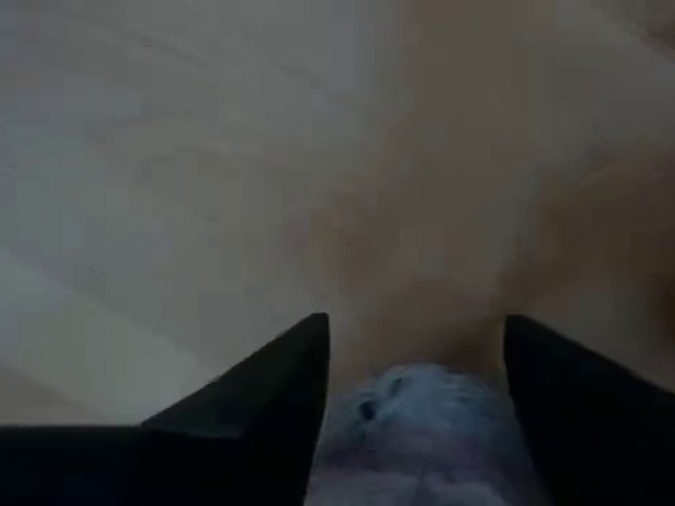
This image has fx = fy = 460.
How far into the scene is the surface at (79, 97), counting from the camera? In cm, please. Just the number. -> 11.5
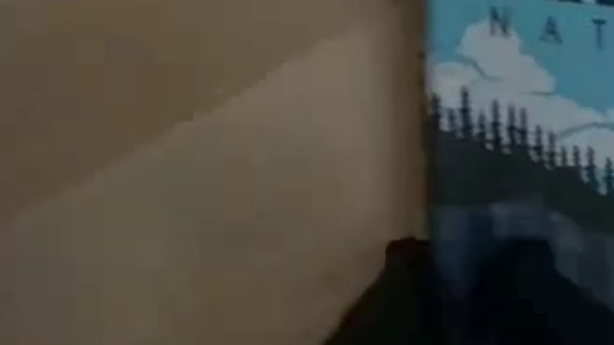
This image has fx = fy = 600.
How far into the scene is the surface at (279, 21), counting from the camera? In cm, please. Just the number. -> 10.2
